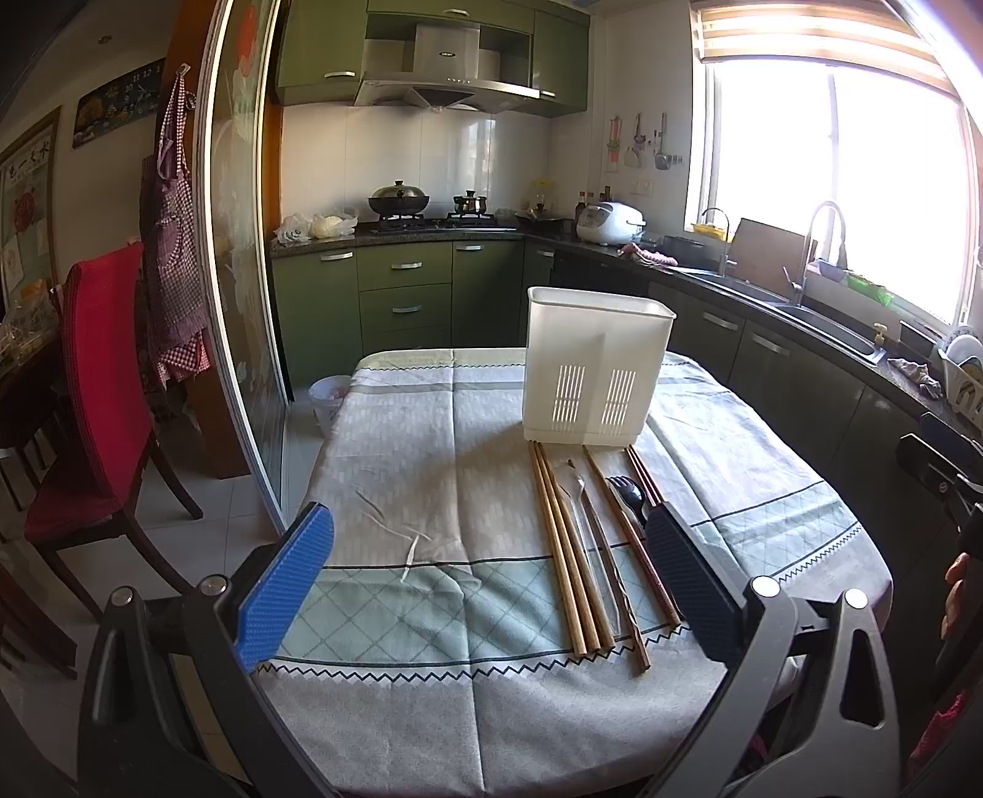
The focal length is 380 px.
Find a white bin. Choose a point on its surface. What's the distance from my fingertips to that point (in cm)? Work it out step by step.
Where the fingertips would meet: at (487, 500), depth ≈ 13.1 cm
White bin: at (595, 350), depth ≈ 35.1 cm
Ahead = object depth − fingertip depth = 35.1 − 13.1 = 22.0 cm
Right of the fingertips ≈ 10.3 cm
Down from the fingertips ≈ -8.4 cm
Total distance = √(ahead² + right² + down²) = √(22.0² + 10.3² + (-8.4)²) = 25.7 cm
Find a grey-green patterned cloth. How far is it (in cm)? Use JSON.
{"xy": [424, 669], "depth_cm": 19.5}
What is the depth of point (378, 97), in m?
1.50
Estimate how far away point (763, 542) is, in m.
0.28
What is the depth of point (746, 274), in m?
1.22
